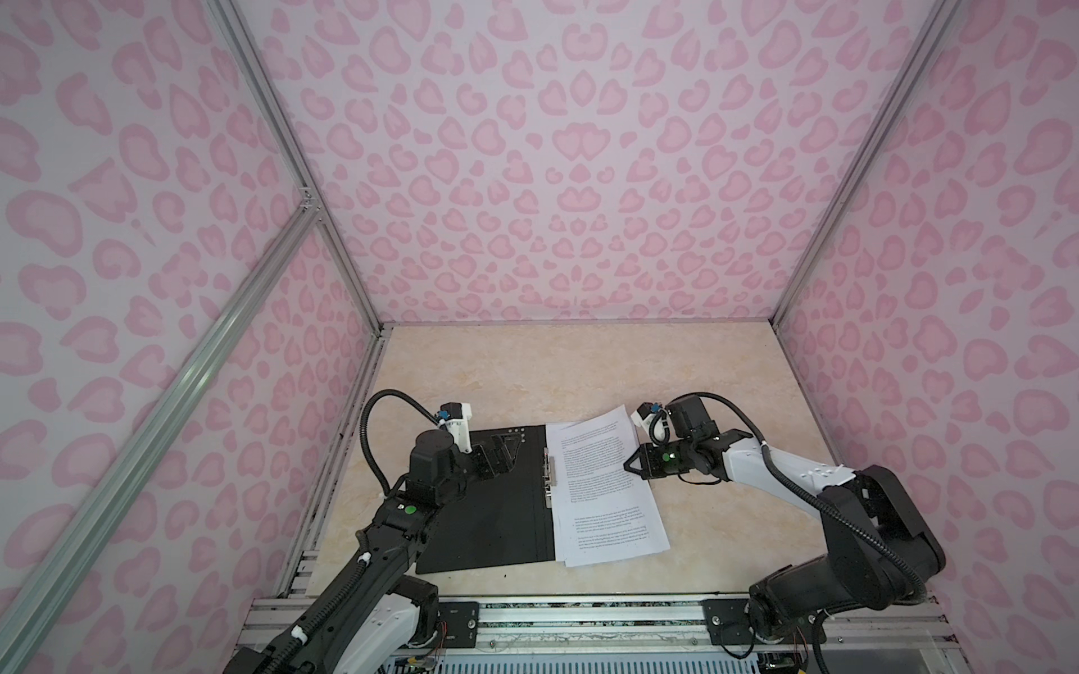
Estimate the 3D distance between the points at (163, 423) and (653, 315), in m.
1.100
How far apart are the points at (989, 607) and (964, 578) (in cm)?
4.6
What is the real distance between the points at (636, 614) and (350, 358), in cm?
93.5
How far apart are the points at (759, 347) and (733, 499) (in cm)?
48.0
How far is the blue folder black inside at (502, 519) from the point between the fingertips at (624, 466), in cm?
27.8
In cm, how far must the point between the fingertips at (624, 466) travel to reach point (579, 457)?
11.3
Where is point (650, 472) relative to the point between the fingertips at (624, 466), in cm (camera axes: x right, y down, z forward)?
3.0, -1.6, -10.8
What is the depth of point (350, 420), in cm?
106.8
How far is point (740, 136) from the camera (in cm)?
88.2
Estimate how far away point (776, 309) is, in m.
1.237
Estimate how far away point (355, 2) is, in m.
0.717
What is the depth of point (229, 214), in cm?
73.4
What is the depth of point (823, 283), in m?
1.079
